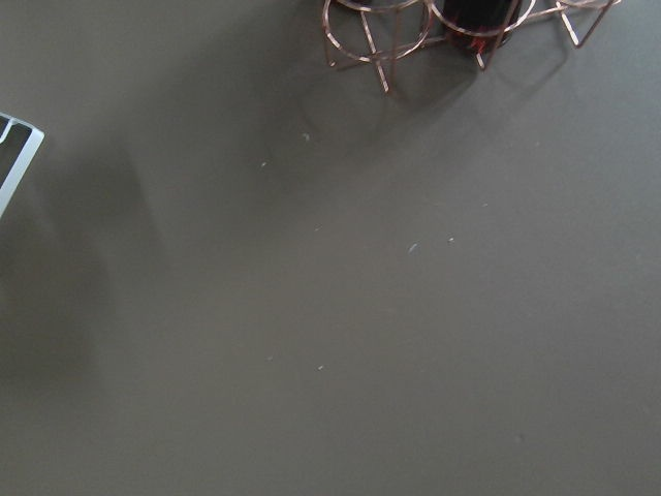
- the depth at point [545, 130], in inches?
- around 15.7 inches
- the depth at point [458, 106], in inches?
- around 16.0 inches
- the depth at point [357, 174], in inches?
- around 15.9 inches
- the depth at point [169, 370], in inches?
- around 15.1 inches
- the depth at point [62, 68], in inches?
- around 17.0 inches
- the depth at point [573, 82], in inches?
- around 15.8 inches
